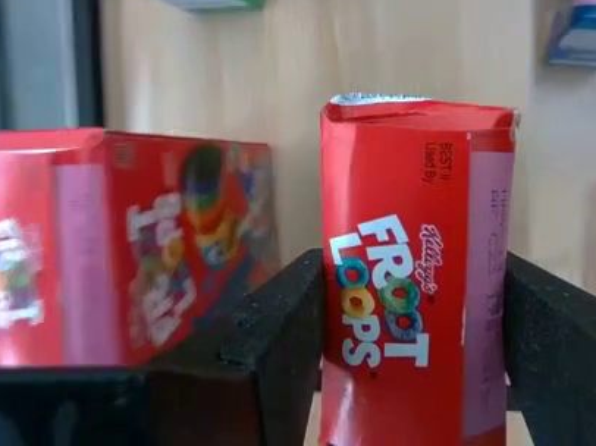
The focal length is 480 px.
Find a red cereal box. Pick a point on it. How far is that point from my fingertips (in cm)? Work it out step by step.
Where the fingertips would meet: pixel (409, 269), depth ≈ 11.0 cm
Red cereal box: pixel (417, 153), depth ≈ 8.9 cm
Forward = object depth - fingertip depth = 8.9 - 11.0 = -2.1 cm
Right of the fingertips ≈ 0.0 cm
Down from the fingertips ≈ -2.5 cm
Straight-line distance = sqrt(forward^2 + right^2 + down^2) = sqrt((-2.1)^2 + 0.0^2 + (-2.5)^2) = 3.3 cm
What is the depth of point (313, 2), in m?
0.228
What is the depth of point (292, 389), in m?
0.076
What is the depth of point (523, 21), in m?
0.207
